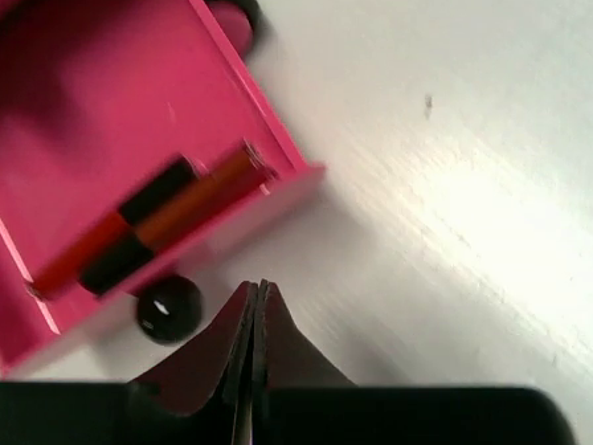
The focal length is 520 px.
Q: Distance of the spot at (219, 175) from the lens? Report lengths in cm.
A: 22.1 cm
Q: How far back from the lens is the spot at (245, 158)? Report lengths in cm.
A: 22.1 cm
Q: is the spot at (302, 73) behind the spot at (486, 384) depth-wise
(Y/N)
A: Y
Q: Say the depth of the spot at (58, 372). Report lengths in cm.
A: 32.5 cm
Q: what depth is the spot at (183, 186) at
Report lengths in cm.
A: 22.7 cm
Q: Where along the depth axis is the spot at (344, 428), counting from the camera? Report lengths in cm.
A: 3.2 cm
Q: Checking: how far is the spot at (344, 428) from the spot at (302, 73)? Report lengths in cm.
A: 28.1 cm
